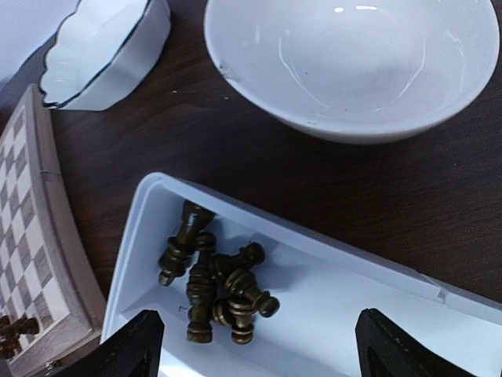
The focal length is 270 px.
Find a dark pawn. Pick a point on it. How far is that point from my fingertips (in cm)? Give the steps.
Where the fingertips would meet: pixel (259, 328), depth: about 9.2 cm
Dark pawn: pixel (196, 217), depth: about 13.3 cm
Forward = object depth - fingertip depth = 13.3 - 9.2 = 4.1 cm
Right of the fingertips: about -3.1 cm
Down from the fingertips: about -3.9 cm
Distance = sqrt(forward^2 + right^2 + down^2) = sqrt(4.1^2 + (-3.1)^2 + (-3.9)^2) = 6.5 cm
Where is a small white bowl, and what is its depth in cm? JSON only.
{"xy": [108, 46], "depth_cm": 19.9}
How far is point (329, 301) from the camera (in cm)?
12.2
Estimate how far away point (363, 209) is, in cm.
12.6
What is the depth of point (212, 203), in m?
0.105
